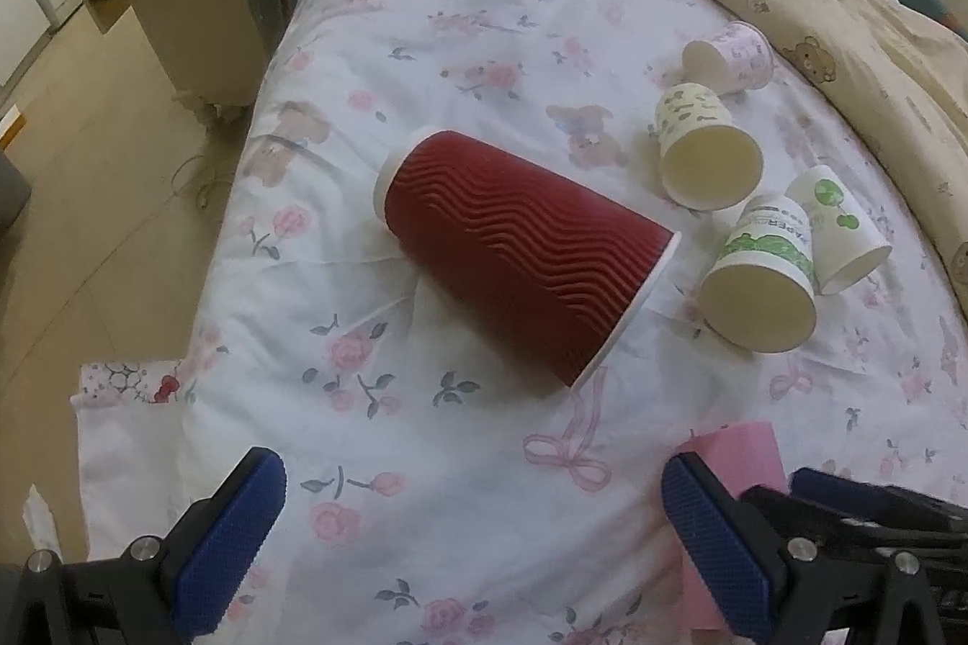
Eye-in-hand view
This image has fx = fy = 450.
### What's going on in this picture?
A gripper is held over a floral sheet where a dark red ribbed paper cup, several smaller pale paper cups and a pink object are lying.

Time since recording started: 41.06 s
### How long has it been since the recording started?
It has been 41.06 s since the recording started.

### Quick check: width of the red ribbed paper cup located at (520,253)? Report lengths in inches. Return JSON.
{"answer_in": 2.7}

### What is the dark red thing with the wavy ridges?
It's a paper cup lying on its side.

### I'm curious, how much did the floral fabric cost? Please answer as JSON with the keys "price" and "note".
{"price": null, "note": "The photo can't show what the fabric cost."}

